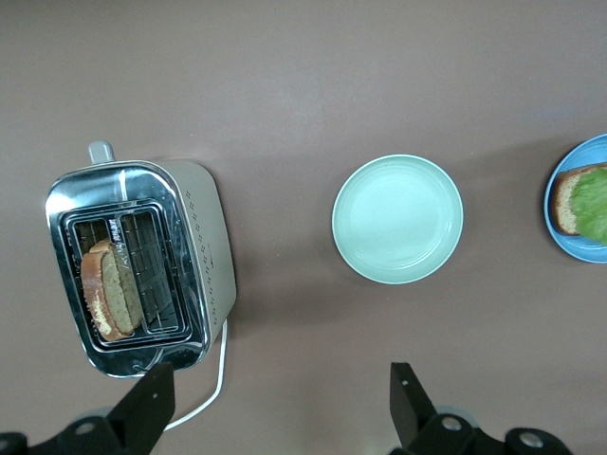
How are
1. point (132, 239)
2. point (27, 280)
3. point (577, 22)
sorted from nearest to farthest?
point (132, 239) → point (577, 22) → point (27, 280)

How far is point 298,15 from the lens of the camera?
1.718 ft

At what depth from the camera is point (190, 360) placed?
1.416ft

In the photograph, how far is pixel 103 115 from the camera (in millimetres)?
550

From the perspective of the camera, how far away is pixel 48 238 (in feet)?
1.922

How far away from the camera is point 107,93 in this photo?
54.4 centimetres

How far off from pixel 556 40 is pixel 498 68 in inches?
3.48

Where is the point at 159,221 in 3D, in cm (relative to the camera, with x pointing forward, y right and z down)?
(39.7, -15.9, -1.1)

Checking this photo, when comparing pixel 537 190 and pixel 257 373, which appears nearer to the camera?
pixel 537 190

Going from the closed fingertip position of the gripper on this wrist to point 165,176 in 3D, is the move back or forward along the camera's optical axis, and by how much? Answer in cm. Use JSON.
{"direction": "forward", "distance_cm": 22.6}

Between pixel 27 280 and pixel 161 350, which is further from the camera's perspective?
pixel 27 280

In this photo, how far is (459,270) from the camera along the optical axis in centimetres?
59.2

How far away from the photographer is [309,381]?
0.629 meters

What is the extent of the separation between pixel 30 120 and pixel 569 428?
102.5cm

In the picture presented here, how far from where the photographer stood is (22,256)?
0.591 meters

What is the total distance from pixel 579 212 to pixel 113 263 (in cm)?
62.8

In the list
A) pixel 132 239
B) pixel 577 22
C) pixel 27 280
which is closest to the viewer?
pixel 132 239

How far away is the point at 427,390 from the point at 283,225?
37.9 cm

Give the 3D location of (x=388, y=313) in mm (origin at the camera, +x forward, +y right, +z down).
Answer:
(606, 135, 135)

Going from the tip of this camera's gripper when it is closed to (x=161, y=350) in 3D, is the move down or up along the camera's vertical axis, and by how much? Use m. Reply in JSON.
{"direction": "down", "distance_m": 0.076}

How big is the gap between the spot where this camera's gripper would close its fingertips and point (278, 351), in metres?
0.477

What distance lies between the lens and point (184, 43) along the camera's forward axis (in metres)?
0.531

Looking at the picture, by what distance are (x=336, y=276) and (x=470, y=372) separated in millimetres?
289

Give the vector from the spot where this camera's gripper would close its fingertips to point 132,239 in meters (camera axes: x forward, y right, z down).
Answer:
(0.249, -0.186, -0.053)

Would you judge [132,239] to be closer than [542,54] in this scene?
Yes

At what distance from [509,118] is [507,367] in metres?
0.410

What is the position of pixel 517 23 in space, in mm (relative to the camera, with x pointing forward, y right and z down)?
(525, 304, -300)
